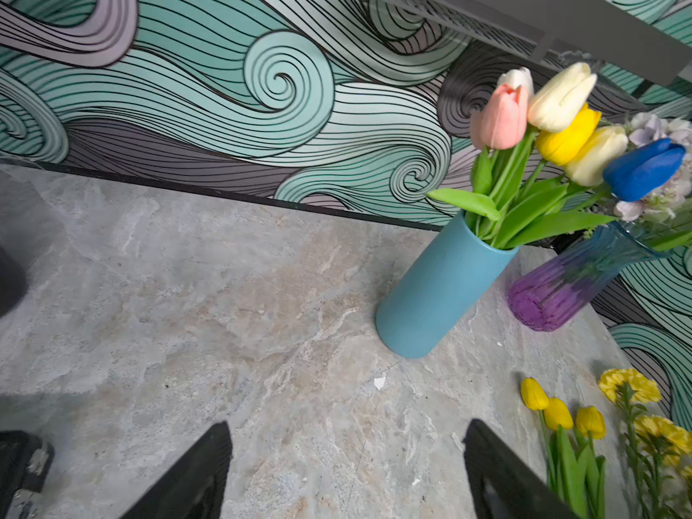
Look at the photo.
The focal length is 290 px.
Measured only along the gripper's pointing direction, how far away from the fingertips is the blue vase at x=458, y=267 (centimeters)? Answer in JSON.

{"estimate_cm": 21}

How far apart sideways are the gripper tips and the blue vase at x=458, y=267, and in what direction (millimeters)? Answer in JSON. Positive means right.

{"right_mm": 118}

